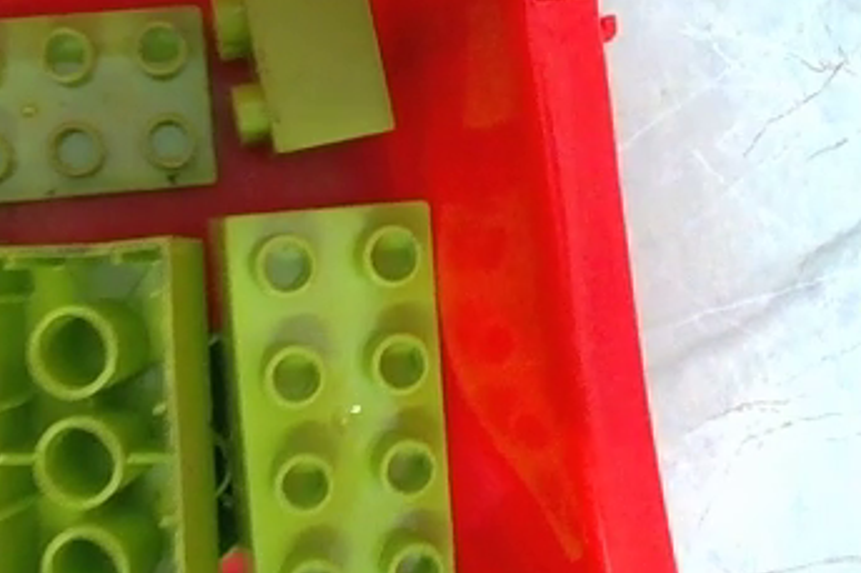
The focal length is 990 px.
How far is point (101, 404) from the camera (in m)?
0.144
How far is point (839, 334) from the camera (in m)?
0.201
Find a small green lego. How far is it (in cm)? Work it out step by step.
Position in the image: (83, 103)
Opposite edges: (15, 17), (31, 199)
Size in pixels = sqrt((31 - 15)^2 + (199 - 17)^2) = 183 px
Real size: about 3.1 cm
Depth = focal length * real size / size in pixels = 990 * 3.1 / 183 = 16.8 cm
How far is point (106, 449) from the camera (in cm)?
14.6
